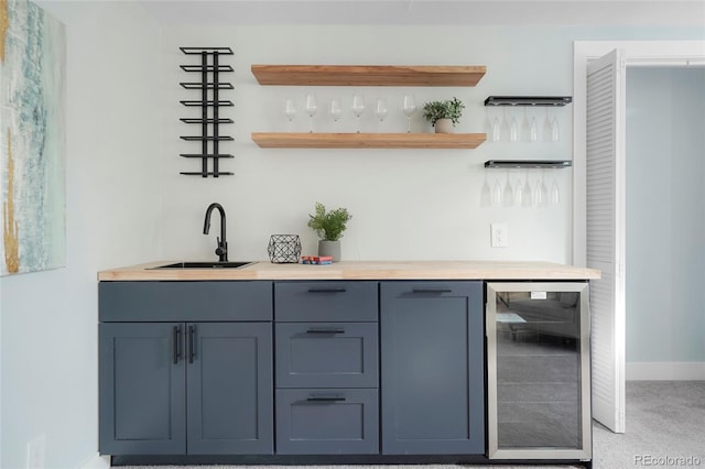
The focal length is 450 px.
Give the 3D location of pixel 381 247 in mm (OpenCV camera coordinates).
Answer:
(179, 78, 2764)

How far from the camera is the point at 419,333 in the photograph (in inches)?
83.0

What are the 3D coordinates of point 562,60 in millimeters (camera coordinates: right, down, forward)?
(1284, -1069, 2752)

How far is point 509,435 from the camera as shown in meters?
2.12

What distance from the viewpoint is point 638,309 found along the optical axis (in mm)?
3383

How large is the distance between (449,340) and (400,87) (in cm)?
155

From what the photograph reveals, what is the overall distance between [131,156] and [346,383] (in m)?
1.63

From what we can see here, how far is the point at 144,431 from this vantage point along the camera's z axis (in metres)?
2.09

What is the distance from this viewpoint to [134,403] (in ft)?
6.82

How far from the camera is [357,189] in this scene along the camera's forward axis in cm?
276

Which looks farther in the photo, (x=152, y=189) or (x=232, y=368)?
(x=152, y=189)

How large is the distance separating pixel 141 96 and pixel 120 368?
4.79ft

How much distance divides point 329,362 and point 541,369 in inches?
39.3

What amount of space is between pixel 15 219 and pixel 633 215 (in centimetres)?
374

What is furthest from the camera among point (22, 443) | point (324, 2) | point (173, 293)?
point (324, 2)

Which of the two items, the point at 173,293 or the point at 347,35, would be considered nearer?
the point at 173,293

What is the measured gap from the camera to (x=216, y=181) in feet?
9.04

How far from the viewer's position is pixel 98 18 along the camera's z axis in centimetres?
208

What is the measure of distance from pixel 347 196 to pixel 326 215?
0.20m

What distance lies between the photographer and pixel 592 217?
2717mm

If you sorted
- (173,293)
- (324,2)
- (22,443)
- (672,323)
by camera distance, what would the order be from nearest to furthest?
1. (22,443)
2. (173,293)
3. (324,2)
4. (672,323)

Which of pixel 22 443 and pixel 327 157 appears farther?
pixel 327 157

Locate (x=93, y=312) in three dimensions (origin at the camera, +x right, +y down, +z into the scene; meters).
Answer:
(-1.17, 0.35, 2.03)
